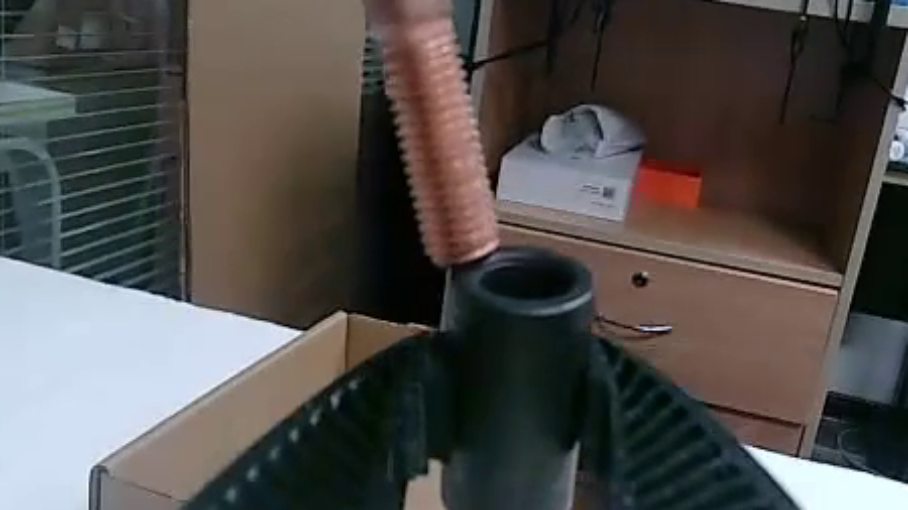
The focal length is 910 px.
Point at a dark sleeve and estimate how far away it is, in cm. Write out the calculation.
Position in the image: (517, 386)
Edges: (461, 393), (586, 393)
Size in pixels = 586 - 461 = 125 px
Physical size ~ 1.8 cm
Depth = focal length * physical size / size in pixels = 910 * 1.8 / 125 = 13.1 cm
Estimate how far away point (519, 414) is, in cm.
12.5
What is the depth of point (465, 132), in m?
0.120
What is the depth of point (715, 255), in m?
1.230
